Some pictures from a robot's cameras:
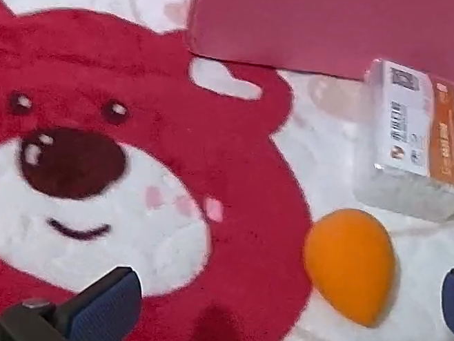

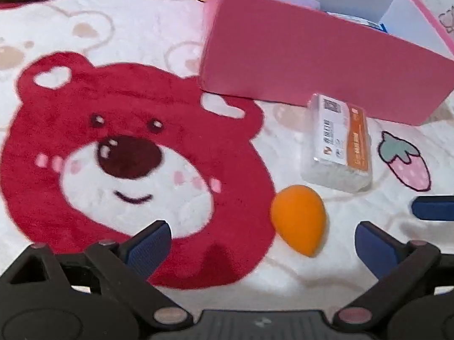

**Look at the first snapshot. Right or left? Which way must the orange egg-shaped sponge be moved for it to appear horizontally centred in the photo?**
left

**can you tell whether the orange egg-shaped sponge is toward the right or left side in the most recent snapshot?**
right

